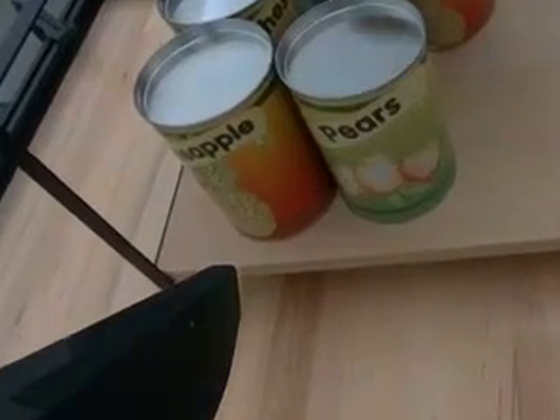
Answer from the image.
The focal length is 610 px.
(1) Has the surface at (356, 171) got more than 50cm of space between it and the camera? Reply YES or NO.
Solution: NO
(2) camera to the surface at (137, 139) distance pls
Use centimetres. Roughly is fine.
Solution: 51cm
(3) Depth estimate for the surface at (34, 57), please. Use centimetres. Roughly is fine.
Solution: 61cm
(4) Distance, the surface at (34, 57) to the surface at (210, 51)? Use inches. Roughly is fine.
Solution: 15in
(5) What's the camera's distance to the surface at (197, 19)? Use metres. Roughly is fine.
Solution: 0.32m
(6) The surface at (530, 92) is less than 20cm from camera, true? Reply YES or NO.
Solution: NO
